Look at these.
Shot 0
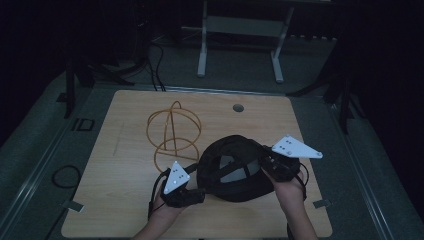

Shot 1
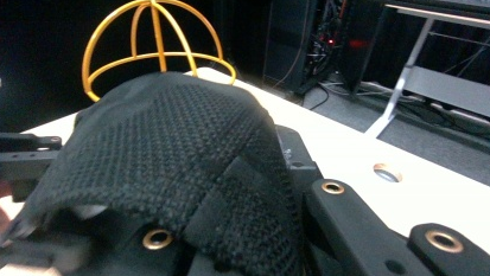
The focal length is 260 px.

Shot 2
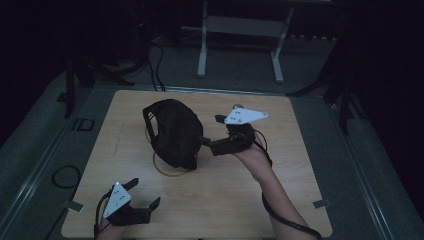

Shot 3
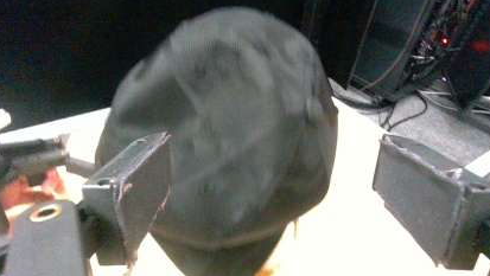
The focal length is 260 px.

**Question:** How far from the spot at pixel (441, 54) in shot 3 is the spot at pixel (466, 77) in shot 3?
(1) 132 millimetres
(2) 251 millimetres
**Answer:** 2

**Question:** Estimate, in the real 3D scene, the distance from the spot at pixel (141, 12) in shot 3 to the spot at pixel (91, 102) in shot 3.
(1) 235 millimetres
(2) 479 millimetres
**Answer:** 2

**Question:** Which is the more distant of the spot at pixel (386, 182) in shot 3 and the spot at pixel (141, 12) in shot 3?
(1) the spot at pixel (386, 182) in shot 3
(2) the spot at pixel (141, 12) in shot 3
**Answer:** 2

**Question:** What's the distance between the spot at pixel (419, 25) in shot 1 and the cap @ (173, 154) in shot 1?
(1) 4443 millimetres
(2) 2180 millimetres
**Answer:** 2

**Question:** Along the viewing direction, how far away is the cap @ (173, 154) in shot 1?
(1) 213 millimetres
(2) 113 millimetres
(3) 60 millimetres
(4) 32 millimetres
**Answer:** 3

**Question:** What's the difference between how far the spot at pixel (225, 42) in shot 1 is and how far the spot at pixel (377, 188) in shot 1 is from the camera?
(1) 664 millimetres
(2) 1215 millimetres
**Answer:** 2

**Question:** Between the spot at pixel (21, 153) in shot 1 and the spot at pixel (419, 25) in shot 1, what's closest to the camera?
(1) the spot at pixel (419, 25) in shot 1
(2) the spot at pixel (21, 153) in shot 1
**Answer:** 2

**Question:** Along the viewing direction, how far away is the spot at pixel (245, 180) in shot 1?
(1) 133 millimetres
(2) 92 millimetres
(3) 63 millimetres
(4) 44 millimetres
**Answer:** 3

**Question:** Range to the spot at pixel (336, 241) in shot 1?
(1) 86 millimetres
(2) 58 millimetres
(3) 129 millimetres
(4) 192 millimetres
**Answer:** 2

